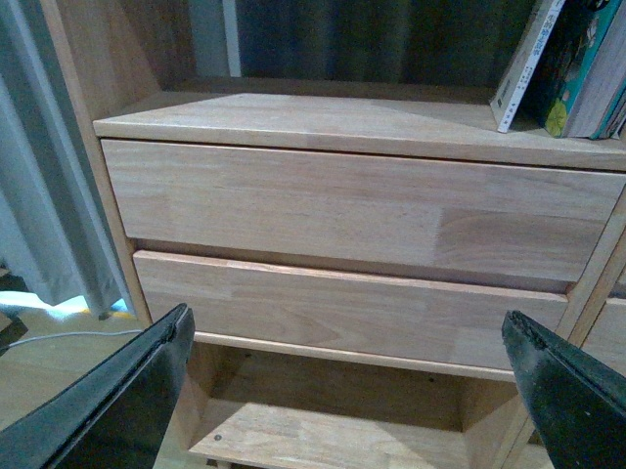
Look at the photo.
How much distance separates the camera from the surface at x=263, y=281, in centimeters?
50.1 cm

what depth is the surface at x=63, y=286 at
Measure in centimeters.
122.0 cm

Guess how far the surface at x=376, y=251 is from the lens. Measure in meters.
0.452 m

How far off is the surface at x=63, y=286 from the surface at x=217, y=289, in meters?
0.965 m

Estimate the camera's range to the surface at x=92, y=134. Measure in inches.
16.9 in

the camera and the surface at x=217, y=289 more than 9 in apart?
yes

